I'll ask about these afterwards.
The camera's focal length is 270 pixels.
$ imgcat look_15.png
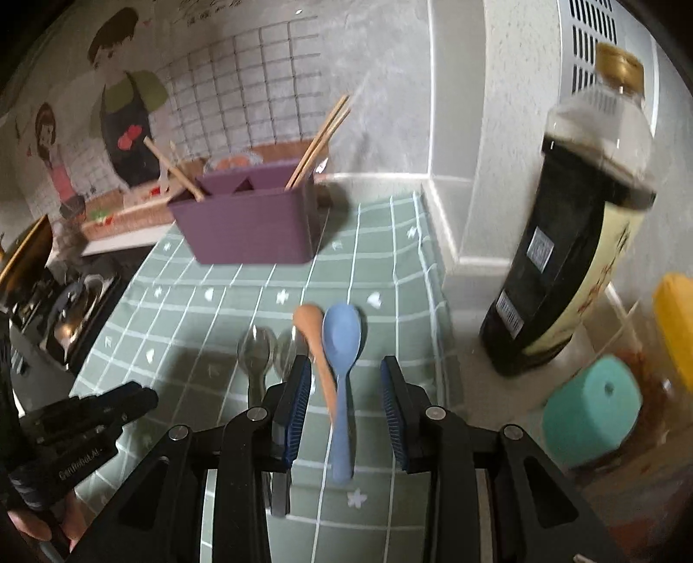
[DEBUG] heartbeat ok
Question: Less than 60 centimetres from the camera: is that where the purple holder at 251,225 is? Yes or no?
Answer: yes

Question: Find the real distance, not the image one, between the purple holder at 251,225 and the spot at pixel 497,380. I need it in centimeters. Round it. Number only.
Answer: 30

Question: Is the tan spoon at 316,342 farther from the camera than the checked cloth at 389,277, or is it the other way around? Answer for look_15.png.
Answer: checked cloth

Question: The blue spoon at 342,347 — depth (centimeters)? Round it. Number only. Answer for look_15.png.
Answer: 23

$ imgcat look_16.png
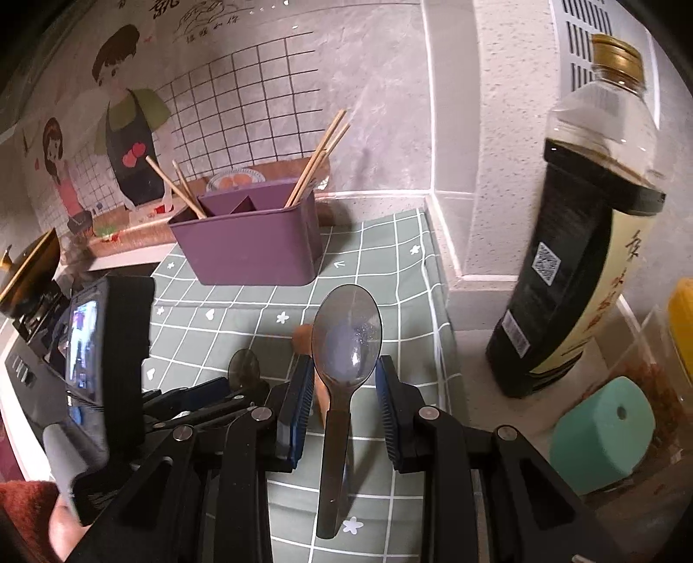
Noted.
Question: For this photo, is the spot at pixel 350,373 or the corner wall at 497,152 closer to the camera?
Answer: spot at pixel 350,373

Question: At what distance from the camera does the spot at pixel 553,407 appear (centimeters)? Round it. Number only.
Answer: 17

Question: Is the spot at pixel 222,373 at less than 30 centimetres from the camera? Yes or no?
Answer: yes

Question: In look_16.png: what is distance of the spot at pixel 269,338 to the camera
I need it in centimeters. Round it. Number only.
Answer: 26

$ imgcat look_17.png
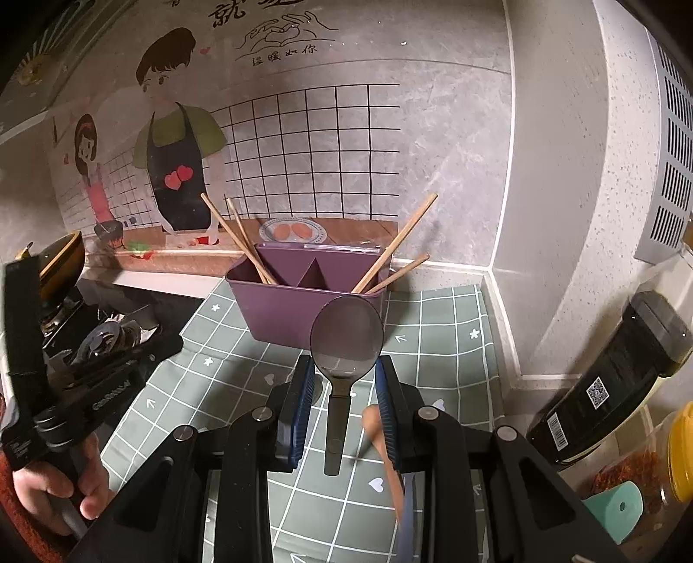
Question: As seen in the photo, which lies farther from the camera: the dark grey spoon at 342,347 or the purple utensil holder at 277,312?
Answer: purple utensil holder

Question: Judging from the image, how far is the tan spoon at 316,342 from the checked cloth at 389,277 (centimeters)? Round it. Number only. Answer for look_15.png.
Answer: 11

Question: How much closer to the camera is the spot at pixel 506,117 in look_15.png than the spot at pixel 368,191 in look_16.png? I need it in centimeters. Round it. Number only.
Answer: 25

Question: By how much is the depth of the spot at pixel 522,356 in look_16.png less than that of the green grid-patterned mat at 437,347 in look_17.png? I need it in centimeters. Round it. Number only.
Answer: 16

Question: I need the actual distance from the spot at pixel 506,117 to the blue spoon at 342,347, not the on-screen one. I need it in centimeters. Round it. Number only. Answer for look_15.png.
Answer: 23

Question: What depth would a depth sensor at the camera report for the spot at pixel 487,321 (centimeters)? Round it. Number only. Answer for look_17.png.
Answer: 31

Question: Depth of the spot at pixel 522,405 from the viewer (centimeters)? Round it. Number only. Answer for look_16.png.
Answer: 18

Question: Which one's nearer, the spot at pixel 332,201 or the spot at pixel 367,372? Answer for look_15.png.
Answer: spot at pixel 367,372

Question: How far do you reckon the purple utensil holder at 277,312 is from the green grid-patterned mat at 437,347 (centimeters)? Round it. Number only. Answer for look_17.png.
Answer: 20

